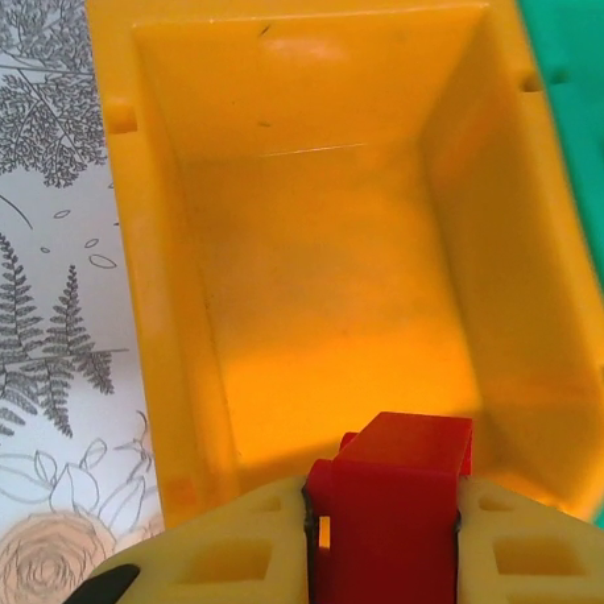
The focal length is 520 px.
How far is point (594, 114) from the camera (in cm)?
23.9
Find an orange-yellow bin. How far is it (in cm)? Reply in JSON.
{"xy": [354, 236], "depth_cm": 21.0}
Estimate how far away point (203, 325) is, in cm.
17.4
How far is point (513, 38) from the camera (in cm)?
15.1
